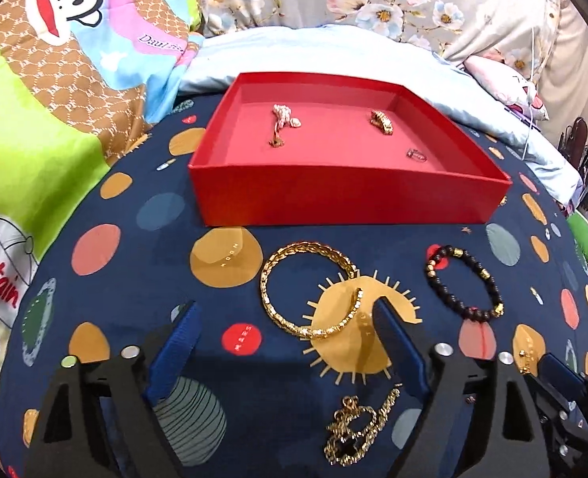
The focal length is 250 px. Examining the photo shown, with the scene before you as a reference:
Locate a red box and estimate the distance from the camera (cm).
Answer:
(324,201), 14.6 cm

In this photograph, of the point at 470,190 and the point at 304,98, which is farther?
the point at 304,98

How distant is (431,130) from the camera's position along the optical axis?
0.24 meters

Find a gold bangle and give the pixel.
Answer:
(281, 292)

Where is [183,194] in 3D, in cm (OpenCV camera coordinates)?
(-8.9, -3.5, 18.0)

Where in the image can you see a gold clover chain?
(354, 432)

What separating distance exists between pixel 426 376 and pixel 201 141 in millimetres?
165

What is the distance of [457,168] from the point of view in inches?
8.14

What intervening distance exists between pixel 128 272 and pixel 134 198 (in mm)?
77

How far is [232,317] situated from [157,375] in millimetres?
61

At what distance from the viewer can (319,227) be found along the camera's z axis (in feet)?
0.54

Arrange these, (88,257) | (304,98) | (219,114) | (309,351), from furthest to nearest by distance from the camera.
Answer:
1. (304,98)
2. (219,114)
3. (88,257)
4. (309,351)

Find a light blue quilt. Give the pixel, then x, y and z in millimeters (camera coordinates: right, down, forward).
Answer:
(324, 53), at (78, -442, 460)

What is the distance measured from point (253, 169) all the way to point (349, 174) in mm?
52

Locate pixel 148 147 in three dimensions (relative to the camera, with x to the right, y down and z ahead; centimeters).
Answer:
(-16.6, -10.4, 23.1)

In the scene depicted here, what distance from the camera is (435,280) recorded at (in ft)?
0.46

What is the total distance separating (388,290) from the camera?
0.452ft

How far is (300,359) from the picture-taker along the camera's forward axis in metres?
0.11

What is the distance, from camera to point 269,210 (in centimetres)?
15.0

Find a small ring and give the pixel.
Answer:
(416, 155)

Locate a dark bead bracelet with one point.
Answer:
(464, 282)

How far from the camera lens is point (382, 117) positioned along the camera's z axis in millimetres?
269
